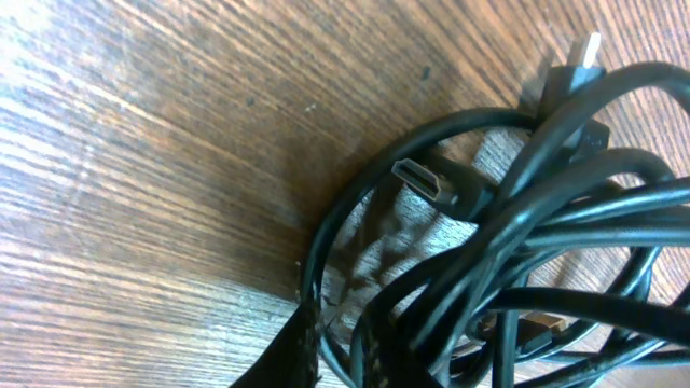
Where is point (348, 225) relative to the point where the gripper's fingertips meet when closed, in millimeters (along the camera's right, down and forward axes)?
(2, -25, -2)

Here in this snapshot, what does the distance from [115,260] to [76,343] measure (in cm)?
2.4

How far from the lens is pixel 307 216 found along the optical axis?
88mm

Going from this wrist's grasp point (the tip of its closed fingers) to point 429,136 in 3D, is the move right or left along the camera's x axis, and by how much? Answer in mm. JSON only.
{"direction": "right", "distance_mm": 22}

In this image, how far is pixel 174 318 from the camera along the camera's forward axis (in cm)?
8.7

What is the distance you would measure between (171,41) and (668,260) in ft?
0.875

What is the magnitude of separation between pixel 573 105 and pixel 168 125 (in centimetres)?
8.5

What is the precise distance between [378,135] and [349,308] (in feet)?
0.183

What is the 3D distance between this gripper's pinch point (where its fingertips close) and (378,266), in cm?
2.0

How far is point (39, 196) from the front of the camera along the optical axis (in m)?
0.063

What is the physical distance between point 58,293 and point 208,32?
0.062m

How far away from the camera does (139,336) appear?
8.5 centimetres

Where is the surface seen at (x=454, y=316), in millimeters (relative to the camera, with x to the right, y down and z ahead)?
(24, 26, 75)

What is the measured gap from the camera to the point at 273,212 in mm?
84

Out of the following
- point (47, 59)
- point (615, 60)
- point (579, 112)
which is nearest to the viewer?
point (47, 59)

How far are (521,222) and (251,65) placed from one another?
0.061 metres

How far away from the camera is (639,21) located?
4.05 inches

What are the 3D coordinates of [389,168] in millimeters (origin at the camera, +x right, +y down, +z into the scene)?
(11, -7, 88)

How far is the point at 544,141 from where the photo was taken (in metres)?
0.075

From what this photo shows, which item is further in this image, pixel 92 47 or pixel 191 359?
pixel 191 359

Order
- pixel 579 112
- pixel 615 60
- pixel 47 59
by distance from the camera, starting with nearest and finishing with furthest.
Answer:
1. pixel 47 59
2. pixel 579 112
3. pixel 615 60

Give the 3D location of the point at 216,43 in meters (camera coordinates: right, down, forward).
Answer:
(-0.024, -0.028, 0.063)

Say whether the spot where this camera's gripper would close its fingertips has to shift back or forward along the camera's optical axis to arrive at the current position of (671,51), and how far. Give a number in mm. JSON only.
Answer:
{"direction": "forward", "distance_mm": 20}

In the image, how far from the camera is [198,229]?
78mm

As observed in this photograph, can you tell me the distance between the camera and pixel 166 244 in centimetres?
7.7

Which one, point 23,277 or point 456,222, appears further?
point 456,222

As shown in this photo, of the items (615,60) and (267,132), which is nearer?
(267,132)
